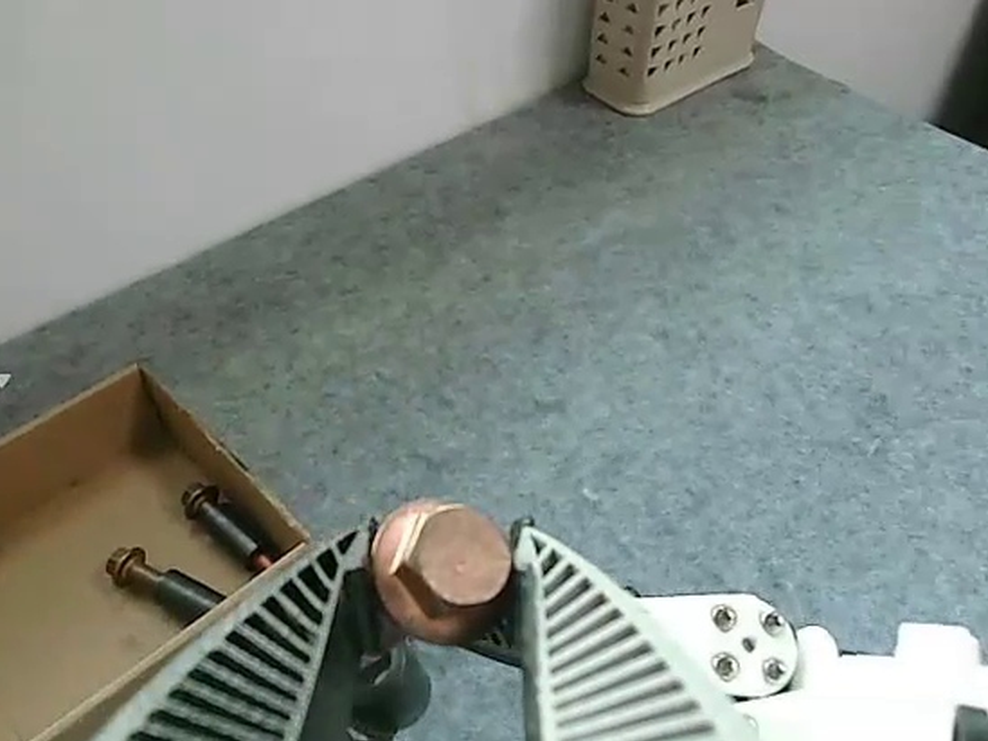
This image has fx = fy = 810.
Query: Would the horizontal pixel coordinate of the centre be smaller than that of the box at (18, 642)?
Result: no
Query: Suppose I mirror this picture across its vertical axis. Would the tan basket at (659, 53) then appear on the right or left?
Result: left
